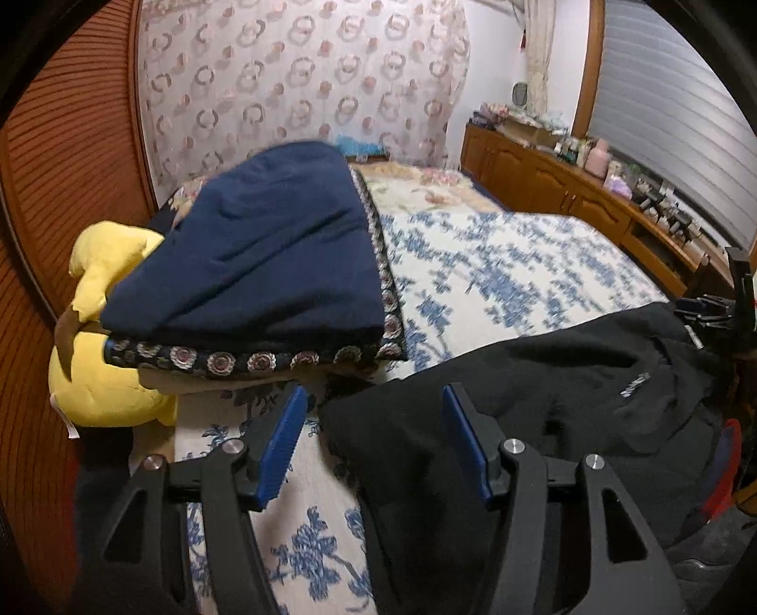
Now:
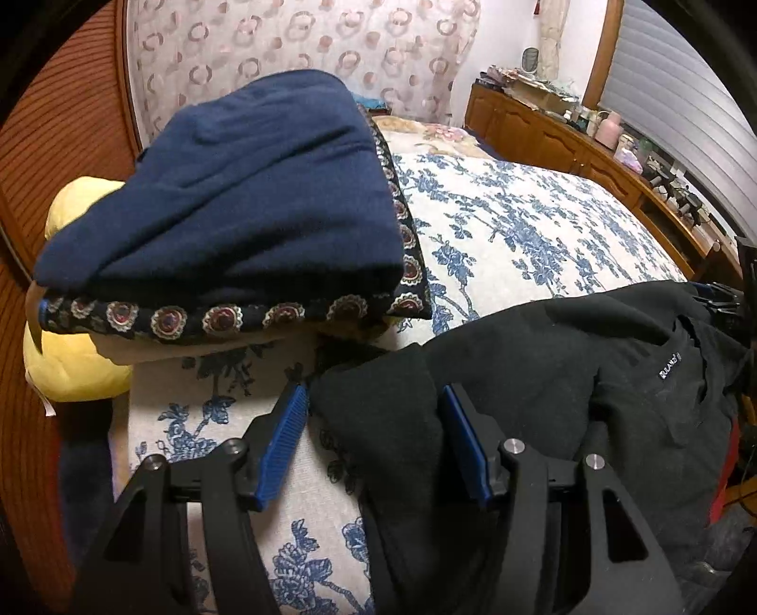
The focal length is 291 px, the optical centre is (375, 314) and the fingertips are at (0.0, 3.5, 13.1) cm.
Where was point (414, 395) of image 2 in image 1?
[396, 416]
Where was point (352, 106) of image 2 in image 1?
[349, 182]
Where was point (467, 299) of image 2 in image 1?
[443, 343]
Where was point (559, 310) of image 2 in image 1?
[522, 347]
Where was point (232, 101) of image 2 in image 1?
[247, 173]
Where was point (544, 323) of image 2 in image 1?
[503, 361]
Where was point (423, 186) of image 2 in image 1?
[411, 246]
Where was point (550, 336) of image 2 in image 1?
[510, 371]
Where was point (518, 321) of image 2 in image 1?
[481, 360]
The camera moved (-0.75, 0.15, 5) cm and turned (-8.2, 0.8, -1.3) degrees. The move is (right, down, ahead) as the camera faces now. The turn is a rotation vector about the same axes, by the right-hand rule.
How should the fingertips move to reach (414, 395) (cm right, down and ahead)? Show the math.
In image 1: (396, 416)
Lens distortion: small
Corrected for the turn = (396, 416) rotated by (8.2, -0.8, 1.3) degrees = (389, 371)
Disparity in x = 389 - 414 = -25 px
Pixels from centre = 389 - 375 = 14 px
Depth = (focal length * move right - pixels from centre * move ahead) / disparity = (291 * (-0.75) - 14 * 5) / (-25) = (-218.25 - 70) / (-25) = -288.25 / (-25) = 11.5 cm
Right of the camera = (x - centre x) * depth / focal length = (414 - 375) * 11.5 / 291 = 1.5 cm
Down from the camera = (y - centre y) * depth / focal length = (395 - 314) * 11.5 / 291 = 3.2 cm
From the fingertips = (right, down, depth) - fingertips = (1.5, 3.2, 11.5) - (0.0, 3.5, 13.1) = (1.5, -0.3, -1.6) cm
Would the fingertips close on that exact spot? yes
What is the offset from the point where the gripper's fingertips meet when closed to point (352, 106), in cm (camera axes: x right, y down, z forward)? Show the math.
In image 1: (349, 182)
Lens distortion: too large to triangulate
Estimated depth ≈ 18.7 cm
Right of the camera ≈ -1.9 cm
Down from the camera ≈ -16.5 cm
From the fingertips = (right, down, depth) - fingertips = (-1.9, -16.5, 18.7) - (0.0, 3.5, 13.1) = (-1.9, -20.0, 5.6) cm
Would the fingertips close on that exact spot? no
